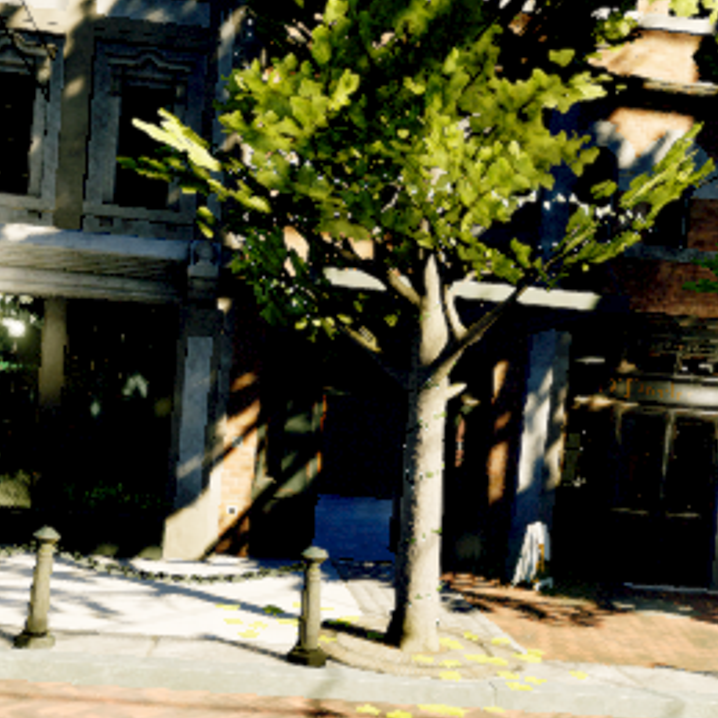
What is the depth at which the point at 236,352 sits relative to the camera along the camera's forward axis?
10941 mm

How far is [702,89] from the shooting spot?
38.7 feet

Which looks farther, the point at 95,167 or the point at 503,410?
the point at 503,410

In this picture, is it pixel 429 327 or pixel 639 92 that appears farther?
pixel 639 92

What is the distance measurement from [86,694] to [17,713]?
1.84 feet

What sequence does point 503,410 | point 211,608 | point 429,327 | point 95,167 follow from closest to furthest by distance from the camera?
point 429,327 → point 211,608 → point 95,167 → point 503,410

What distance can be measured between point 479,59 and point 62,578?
6062mm

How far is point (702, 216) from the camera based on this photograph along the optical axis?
11.9 meters

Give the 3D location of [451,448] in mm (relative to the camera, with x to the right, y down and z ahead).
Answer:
(1151, 1215, 11446)

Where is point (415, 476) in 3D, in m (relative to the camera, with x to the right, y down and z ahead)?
(0.43, 0.98, 7.13)

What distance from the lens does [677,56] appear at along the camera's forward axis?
12.0 meters

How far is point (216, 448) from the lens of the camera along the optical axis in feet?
35.0

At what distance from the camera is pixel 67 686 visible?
18.8 ft

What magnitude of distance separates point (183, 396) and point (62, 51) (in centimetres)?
425

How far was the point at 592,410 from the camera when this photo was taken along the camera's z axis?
11.7 meters

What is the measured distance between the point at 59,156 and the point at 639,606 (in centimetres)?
844

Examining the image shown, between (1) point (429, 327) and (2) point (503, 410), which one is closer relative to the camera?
(1) point (429, 327)

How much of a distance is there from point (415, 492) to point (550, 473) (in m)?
4.77

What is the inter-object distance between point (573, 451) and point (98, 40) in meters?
11.3

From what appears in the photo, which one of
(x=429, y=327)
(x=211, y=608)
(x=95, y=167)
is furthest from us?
(x=95, y=167)

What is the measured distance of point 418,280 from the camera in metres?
7.24

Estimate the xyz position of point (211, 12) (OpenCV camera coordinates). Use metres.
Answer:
(-1.76, -3.93, 10.69)

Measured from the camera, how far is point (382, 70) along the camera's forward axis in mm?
6571
